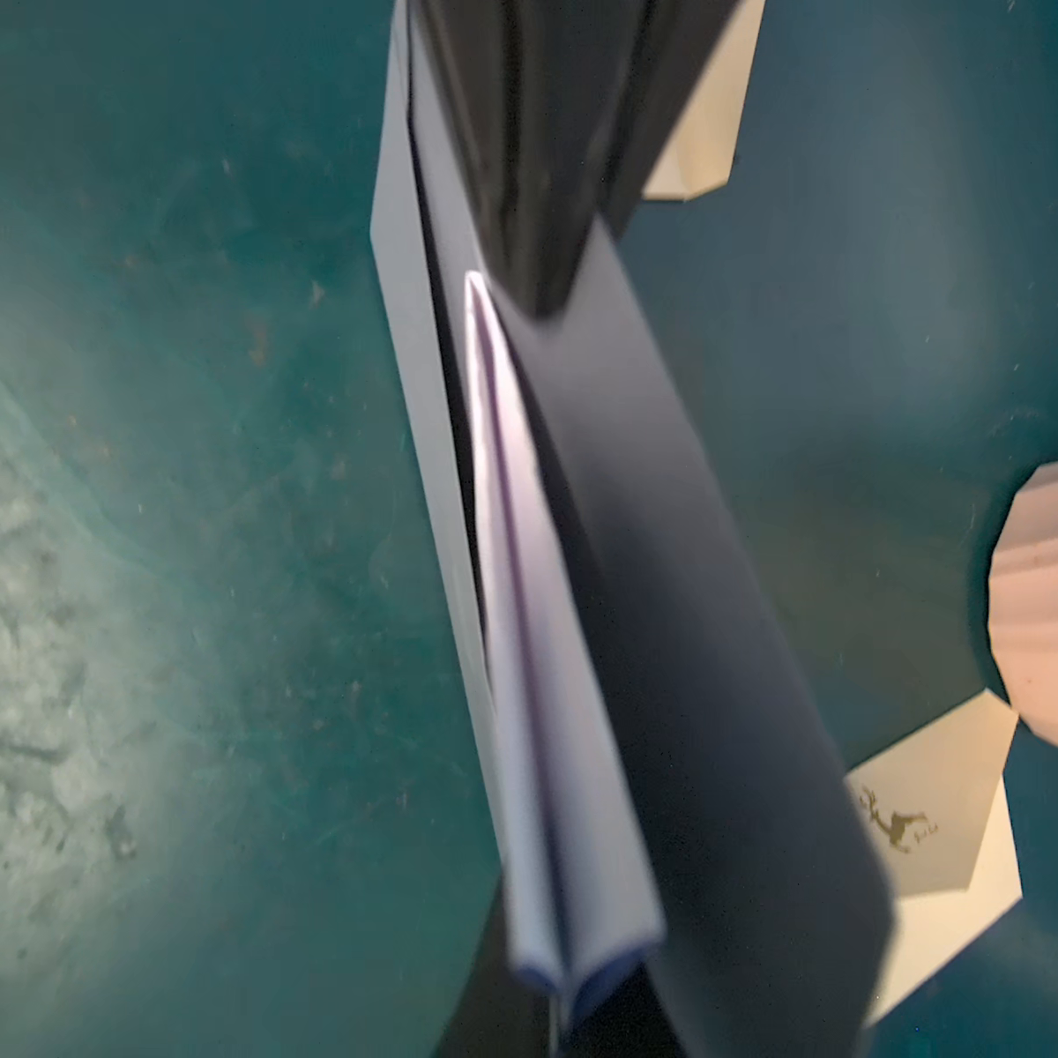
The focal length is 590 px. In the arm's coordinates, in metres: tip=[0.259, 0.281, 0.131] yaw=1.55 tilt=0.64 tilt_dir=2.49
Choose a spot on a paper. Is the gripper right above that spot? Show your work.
Paper: at (584, 912)
Spot straight below the gripper: (398, 667)
Offset right in the picture: about -0.010 m (as if seen from straight overhead; perspective puts the point's pixel right of the landing spot)
Offset up in the picture: about 0.010 m (as if seen from straight overhead; perspective puts the point's pixel below the landing spot)
Picture right, in the arm's axes = (cos(yaw), sin(yaw)) = (cos(1.55), sin(1.55)) = (0.021, 1.000)
Picture up, in the arm's axes = (-sin(yaw), cos(yaw)) = (-1.000, 0.021)
Move = offset right * picture right + offset up * picture up = -0.010 * (0.021, 1.000) + 0.010 * (-1.000, 0.021) = (-0.010, -0.010) m
New position = tip + move = (0.259, 0.281) + (-0.010, -0.010) = (0.249, 0.271) m
Length of the move = sqrt((-0.010)^2 + (-0.010)^2) = 0.014 m
Lined up (within 0.02 m)? 0.014 < 0.02, so yes
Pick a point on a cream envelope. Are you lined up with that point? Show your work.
Cream envelope: at (931, 787)
Spot straight below the gripper: (398, 667)
Offset right in the picture: about 0.269 m
Offset up in the picture: about -0.077 m
Picture right, in the arm's axes = (cos(yaw), sin(yaw)) = (cos(1.55), sin(1.55)) = (0.021, 1.000)
Picture up, in the arm's axes = (-sin(yaw), cos(yaw)) = (-1.000, 0.021)
Move = offset right * picture right + offset up * picture up = 0.269 * (0.021, 1.000) + (-0.077) * (-1.000, 0.021) = (0.083, 0.267) m
New position = tip + move = (0.259, 0.281) + (0.083, 0.267) = (0.342, 0.548) m
Length of the move = sqrt(0.083^2 + 0.267^2) = 0.280 m
Lined up (within 0.02 m)? 0.280 >= 0.02, so no
